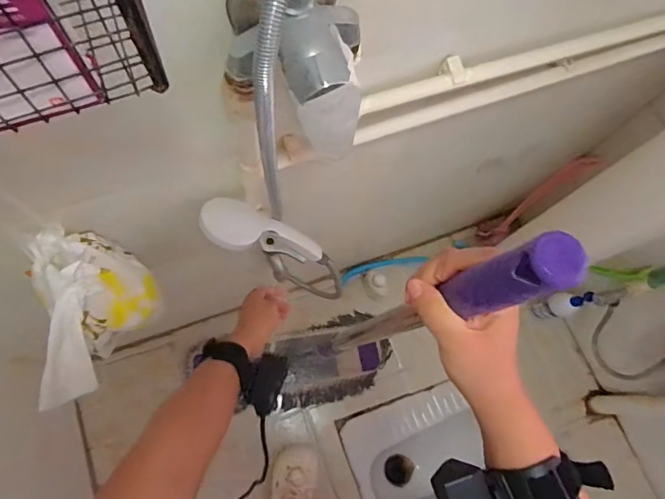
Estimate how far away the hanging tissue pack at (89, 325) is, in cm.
59.5
